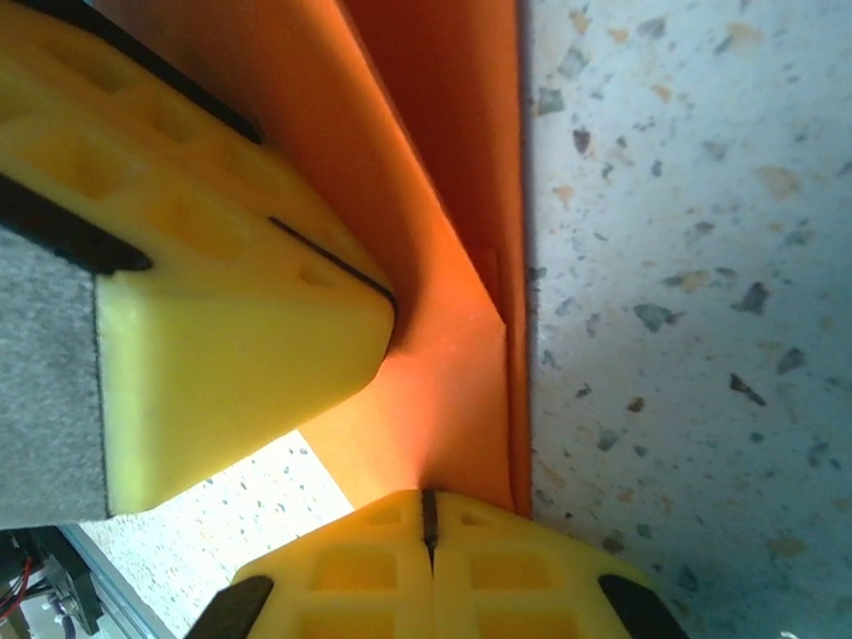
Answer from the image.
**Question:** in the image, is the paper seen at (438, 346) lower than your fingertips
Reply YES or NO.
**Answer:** NO

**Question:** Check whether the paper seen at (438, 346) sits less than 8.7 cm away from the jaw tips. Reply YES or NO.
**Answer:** YES

